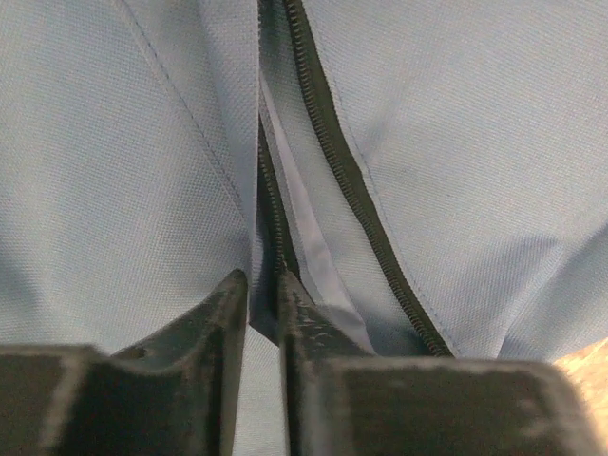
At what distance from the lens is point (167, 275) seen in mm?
153

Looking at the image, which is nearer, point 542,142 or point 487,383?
point 487,383

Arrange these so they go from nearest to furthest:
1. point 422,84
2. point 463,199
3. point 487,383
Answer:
point 487,383, point 422,84, point 463,199

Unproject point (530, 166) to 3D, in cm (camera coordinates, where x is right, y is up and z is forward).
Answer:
(9.1, 2.5, 17.0)

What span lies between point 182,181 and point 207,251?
0.093 feet

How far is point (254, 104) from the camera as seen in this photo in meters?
0.124

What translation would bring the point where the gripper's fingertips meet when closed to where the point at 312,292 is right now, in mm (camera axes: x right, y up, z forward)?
(18, -6, 9)

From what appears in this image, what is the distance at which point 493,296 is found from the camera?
18.7 cm

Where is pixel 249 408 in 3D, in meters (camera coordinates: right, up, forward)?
(-0.024, -0.078, 0.176)

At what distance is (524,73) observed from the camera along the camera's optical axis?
0.154 m

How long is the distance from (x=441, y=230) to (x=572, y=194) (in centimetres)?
6.0

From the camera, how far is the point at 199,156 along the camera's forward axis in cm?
13.7

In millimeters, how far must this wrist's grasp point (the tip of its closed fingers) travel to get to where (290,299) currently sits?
41

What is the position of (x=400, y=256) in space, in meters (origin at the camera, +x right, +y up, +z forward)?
(0.039, -0.011, 0.170)

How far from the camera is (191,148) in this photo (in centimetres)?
13.5

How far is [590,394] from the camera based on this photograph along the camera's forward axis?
1.191ft

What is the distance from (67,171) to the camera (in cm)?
12.6

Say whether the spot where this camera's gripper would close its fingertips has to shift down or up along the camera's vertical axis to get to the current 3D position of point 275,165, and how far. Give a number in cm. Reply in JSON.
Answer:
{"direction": "up", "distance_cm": 3.9}

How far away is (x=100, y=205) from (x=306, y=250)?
0.242 ft

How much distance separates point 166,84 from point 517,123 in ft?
0.423

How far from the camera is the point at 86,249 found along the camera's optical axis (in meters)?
0.139

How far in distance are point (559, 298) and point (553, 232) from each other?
0.112 ft

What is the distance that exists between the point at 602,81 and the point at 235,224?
0.501ft

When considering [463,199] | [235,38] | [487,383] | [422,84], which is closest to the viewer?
[487,383]

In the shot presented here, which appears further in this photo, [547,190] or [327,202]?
[547,190]

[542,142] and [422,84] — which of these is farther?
[542,142]

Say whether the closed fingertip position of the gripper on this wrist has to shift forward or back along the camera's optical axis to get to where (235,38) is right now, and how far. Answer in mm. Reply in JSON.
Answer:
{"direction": "back", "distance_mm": 31}
